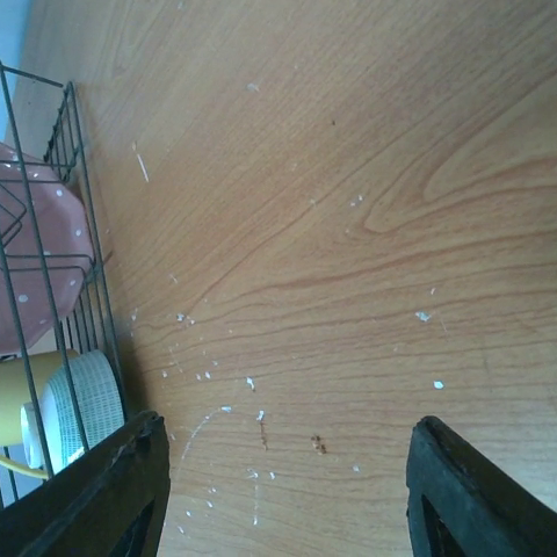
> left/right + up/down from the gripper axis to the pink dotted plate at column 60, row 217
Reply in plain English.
It's 8.1 inches to the left and 2.7 inches down in the gripper's frame.
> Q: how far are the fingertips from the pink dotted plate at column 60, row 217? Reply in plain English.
The gap is 15.0 inches.
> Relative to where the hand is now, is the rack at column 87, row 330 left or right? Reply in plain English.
It's left for the rack.
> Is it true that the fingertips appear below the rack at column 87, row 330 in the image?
Yes.
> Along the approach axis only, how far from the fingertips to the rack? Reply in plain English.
Roughly 12.0 inches.
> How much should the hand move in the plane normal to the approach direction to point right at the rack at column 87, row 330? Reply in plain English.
Aligning the claw with the rack at column 87, row 330 in the end effector's frame takes 8.0 inches to the left and 7.3 inches down.
